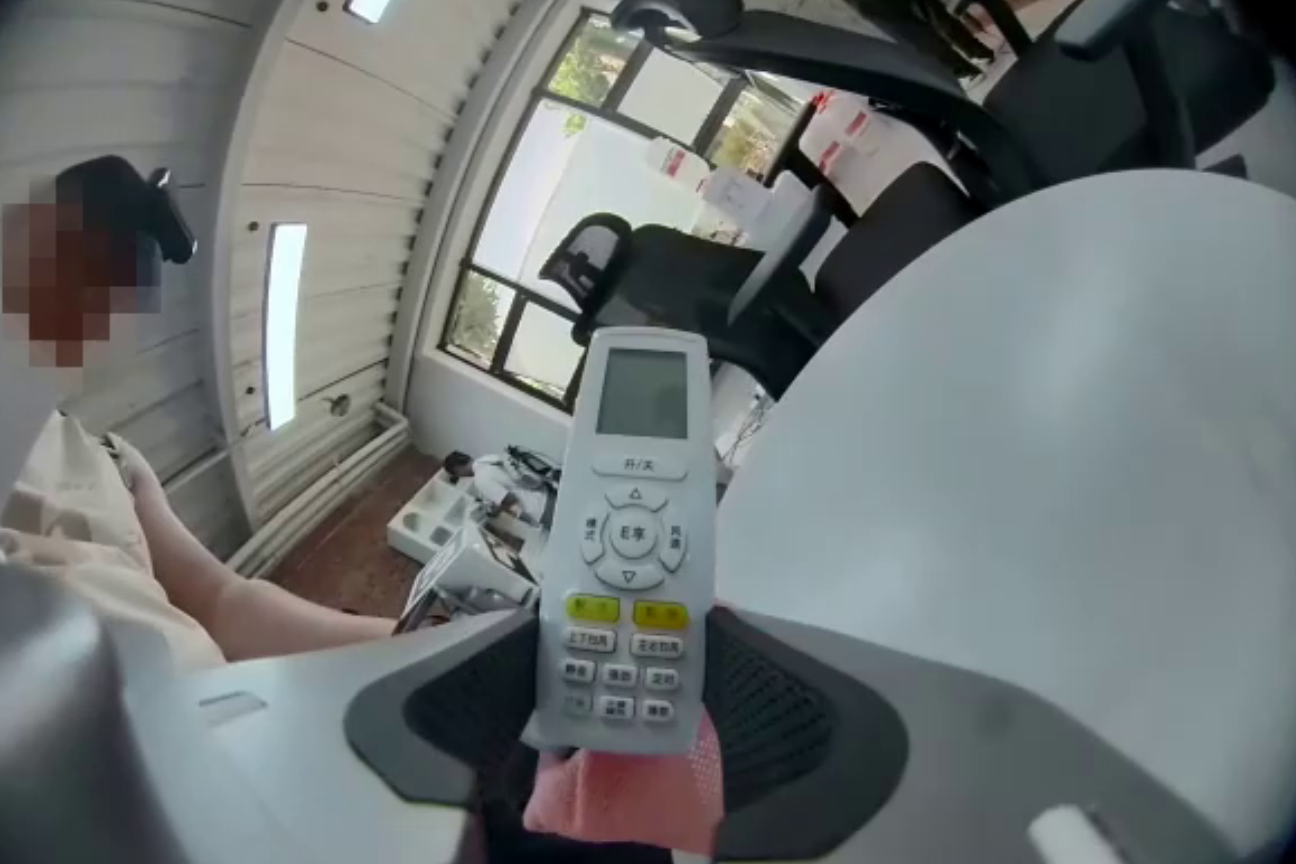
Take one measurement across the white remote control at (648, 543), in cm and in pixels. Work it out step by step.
Real size ≈ 4.9 cm
Opposite edges: (552, 532), (712, 551)
Size in the image = sqrt((712 - 552)^2 + (551 - 532)^2) = 161 px
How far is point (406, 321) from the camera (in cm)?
290.9
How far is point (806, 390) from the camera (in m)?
0.291
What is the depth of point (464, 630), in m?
0.073
